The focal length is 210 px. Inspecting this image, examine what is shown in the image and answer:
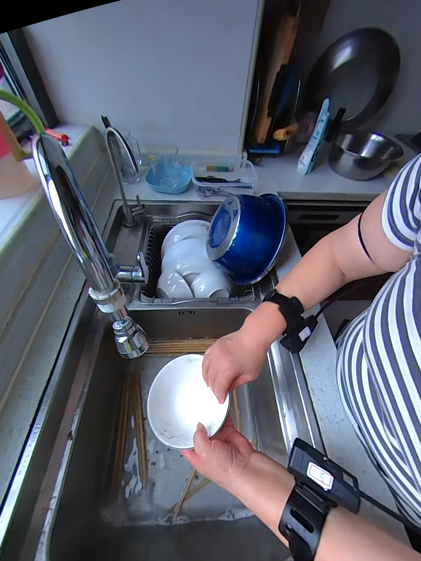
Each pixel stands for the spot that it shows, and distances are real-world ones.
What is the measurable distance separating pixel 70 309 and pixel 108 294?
26.9cm

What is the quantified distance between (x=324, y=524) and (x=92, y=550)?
0.38m

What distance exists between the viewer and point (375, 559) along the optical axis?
19.2 centimetres

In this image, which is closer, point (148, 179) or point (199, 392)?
point (199, 392)

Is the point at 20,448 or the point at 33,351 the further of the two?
the point at 33,351

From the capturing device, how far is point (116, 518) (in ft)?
1.37

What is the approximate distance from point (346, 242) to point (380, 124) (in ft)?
3.50

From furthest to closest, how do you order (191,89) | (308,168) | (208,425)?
1. (308,168)
2. (191,89)
3. (208,425)

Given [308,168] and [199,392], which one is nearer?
[199,392]

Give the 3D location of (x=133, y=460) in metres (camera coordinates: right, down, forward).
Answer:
(-0.169, 0.394, 0.468)

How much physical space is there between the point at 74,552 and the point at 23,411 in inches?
9.23

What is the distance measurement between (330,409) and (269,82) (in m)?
0.91

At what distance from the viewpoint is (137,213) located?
631 millimetres

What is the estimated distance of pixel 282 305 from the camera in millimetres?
340

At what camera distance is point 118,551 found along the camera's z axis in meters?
0.36

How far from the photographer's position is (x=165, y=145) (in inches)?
30.66

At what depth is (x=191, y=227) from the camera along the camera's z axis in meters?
0.64

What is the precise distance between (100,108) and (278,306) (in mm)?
796

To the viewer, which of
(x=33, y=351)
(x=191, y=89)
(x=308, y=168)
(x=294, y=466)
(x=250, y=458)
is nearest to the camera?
(x=294, y=466)

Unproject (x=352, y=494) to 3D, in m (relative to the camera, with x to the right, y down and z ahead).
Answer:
(0.147, 0.221, 0.221)

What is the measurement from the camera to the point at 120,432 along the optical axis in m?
0.54

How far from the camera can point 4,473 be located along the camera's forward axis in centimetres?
28.8

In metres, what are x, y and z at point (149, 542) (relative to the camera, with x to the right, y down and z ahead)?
(-0.111, 0.474, 0.388)
